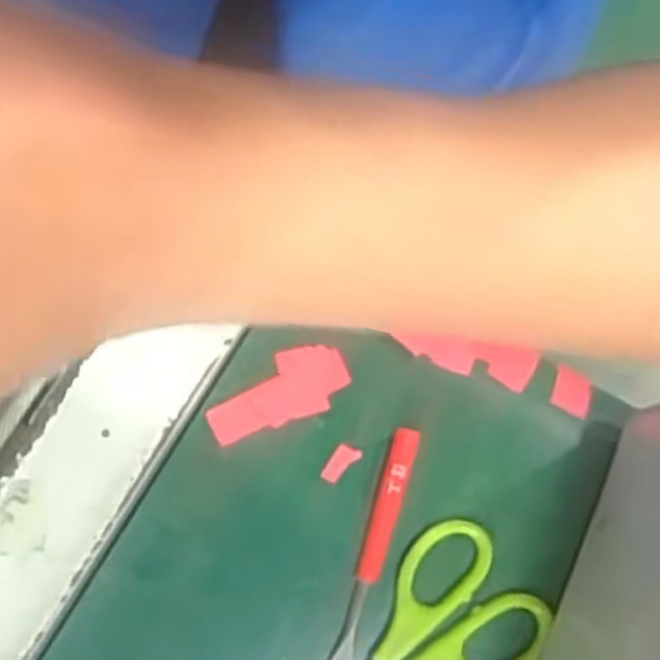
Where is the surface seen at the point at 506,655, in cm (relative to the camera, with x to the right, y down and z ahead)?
(6.6, 12.4, 36.8)

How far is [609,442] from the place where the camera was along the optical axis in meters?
0.393

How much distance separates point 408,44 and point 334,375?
125mm

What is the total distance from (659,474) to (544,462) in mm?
47

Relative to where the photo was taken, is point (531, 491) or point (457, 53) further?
point (531, 491)

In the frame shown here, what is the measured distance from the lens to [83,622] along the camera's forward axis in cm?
35.4

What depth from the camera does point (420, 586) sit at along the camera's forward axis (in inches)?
14.52

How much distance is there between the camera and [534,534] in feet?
1.235

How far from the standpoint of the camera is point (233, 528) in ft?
1.217

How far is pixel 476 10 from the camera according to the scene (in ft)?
1.103

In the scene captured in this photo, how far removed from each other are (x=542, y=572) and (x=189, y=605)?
0.445ft

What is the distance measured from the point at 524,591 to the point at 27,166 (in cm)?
29.1

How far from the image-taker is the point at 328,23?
323 millimetres

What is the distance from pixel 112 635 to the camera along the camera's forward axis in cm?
35.4

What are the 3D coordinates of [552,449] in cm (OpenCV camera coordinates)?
(8.6, 4.8, 39.1)

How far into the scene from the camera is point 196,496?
373mm

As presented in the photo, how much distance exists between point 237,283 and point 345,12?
19.2cm

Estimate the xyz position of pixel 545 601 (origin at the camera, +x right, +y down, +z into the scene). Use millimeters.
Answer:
(81, 104, 372)

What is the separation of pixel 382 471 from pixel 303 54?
0.155m
